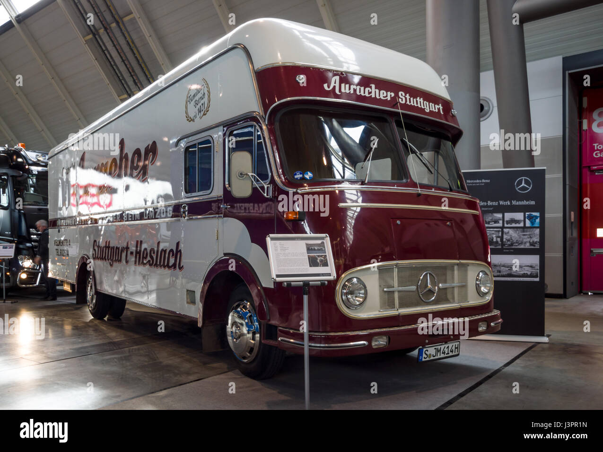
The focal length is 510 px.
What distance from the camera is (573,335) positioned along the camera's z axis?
7144mm

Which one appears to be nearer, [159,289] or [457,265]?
[457,265]

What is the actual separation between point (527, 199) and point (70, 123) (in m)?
18.6

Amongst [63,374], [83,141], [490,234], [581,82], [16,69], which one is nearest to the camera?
[63,374]

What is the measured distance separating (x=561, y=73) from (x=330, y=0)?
564cm

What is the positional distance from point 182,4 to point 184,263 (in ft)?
37.0

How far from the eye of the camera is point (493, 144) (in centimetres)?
1208

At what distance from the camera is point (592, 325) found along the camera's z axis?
7961 millimetres

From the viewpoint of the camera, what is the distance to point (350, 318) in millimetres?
3899

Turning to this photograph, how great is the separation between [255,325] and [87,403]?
1551 mm

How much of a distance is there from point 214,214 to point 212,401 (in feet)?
5.83

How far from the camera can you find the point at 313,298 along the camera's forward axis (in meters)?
3.96

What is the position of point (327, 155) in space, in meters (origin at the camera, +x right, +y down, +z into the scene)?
(0.22, -0.59, 4.25)

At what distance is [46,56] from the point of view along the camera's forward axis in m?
18.6

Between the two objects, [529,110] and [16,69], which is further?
[16,69]

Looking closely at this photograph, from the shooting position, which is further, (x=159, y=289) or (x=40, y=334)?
(x=40, y=334)

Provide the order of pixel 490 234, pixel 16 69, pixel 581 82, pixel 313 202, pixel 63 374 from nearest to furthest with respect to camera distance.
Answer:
pixel 313 202, pixel 63 374, pixel 490 234, pixel 581 82, pixel 16 69

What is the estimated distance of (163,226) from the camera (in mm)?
5991

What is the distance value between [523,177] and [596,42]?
6704 millimetres

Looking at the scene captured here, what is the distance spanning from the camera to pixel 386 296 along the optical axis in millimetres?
4099

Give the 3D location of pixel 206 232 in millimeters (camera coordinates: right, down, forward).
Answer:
(-972, 65, 5184)

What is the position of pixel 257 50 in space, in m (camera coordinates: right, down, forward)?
(-0.39, -1.55, 4.47)

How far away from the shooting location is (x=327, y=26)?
12669 millimetres
